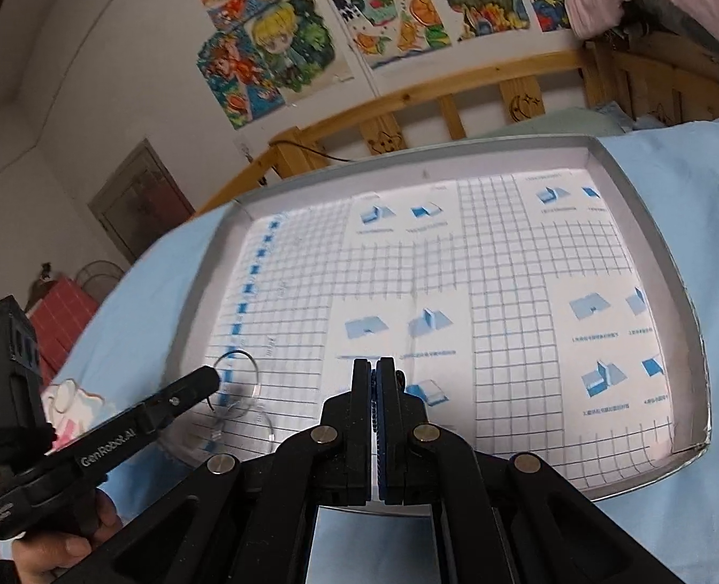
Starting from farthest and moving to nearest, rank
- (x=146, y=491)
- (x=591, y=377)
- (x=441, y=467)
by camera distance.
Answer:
1. (x=146, y=491)
2. (x=591, y=377)
3. (x=441, y=467)

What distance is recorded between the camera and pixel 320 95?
93.9 centimetres

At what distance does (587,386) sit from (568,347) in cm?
2.5

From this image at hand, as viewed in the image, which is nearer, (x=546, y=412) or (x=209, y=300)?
(x=546, y=412)

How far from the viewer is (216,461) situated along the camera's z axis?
0.067 meters

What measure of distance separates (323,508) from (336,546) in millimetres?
24

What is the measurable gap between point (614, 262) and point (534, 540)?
187mm

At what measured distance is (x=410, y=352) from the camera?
0.186 meters

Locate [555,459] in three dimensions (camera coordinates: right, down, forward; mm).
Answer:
(94, 81, 123)

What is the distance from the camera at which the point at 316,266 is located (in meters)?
0.247

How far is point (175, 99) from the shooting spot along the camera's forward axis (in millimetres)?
1016

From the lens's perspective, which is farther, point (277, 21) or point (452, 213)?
point (277, 21)

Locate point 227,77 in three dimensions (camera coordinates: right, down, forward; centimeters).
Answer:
(-48.1, -76.8, 93.1)

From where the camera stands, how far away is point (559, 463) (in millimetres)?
121

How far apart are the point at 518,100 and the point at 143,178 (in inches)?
65.97

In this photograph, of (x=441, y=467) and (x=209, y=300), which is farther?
(x=209, y=300)

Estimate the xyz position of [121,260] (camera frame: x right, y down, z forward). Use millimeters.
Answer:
(-1711, -214, 1903)

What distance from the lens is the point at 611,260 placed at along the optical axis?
0.540 feet

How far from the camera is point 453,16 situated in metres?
0.666

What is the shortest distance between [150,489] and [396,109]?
1.025 metres

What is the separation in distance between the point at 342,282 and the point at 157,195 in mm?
1633

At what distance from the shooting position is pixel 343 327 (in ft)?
0.692

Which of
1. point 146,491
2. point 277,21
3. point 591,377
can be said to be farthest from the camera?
point 277,21
